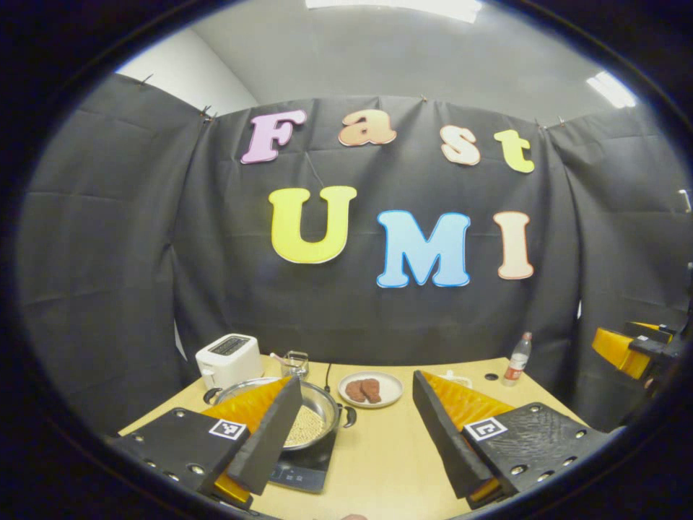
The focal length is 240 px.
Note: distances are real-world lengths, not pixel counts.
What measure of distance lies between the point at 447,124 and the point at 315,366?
49.42 inches

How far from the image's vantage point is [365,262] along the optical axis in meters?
0.812

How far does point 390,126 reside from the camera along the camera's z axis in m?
0.797

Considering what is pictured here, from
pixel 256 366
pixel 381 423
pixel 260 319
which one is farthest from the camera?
pixel 260 319

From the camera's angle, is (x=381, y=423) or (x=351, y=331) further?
(x=351, y=331)

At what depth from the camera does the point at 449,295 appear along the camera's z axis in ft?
2.547

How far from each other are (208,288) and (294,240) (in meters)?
0.481

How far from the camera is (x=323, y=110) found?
82.6cm

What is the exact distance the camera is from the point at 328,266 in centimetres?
82.7

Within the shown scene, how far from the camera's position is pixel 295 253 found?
83.7cm

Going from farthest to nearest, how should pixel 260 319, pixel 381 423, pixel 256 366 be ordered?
pixel 260 319 → pixel 256 366 → pixel 381 423

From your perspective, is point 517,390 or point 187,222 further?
point 187,222

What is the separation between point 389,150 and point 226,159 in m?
0.740

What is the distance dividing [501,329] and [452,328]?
0.224m

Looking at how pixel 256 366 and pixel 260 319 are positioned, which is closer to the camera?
pixel 256 366

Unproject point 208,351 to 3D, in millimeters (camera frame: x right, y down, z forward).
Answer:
(-426, 311, 561)

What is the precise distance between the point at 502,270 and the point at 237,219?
1084 mm

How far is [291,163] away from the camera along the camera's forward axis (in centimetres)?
84.2

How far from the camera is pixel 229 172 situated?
0.884 metres

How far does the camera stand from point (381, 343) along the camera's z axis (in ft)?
2.652

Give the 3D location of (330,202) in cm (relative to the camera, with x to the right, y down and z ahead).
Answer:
(-6.1, -23.8, 82.0)

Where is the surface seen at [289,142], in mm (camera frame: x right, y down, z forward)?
(-246, -565, 845)

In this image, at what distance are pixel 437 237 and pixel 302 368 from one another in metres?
0.708
